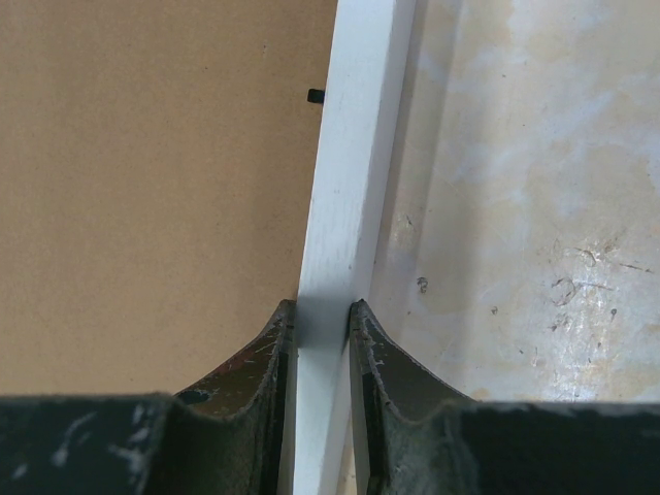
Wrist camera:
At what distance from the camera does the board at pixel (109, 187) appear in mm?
approximately 172 mm
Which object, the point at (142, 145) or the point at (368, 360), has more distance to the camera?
the point at (142, 145)
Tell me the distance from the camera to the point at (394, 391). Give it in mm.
approximately 77 mm
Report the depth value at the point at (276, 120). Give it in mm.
approximately 151 mm
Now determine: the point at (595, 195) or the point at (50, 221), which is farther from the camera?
the point at (50, 221)
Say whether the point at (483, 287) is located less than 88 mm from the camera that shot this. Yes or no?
no
